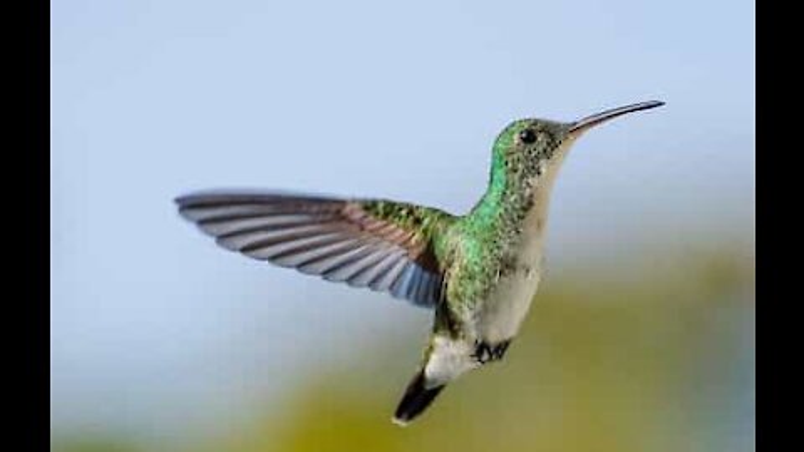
Query: Please report the distance between the lens and the hummingbird.
Result: 51.2 centimeters
